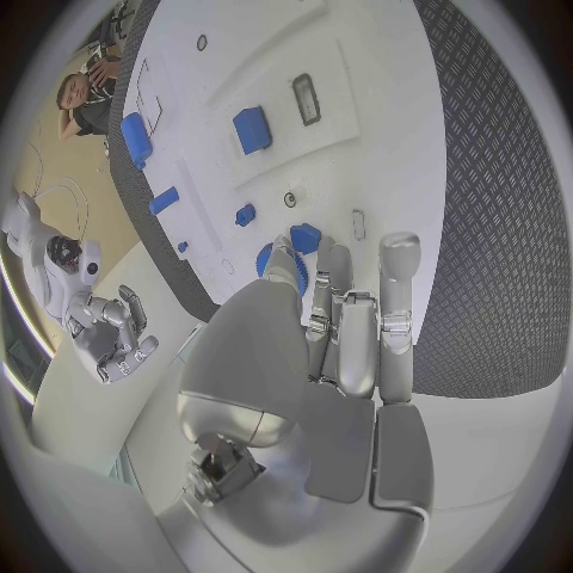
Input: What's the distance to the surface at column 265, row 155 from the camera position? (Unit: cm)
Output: about 9.9 cm
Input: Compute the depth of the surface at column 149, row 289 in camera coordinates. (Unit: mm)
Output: about 833 mm
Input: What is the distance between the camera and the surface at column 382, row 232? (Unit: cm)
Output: about 10.1 cm
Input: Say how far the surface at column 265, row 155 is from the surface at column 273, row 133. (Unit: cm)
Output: about 1.5 cm
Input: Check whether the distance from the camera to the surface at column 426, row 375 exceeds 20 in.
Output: nope
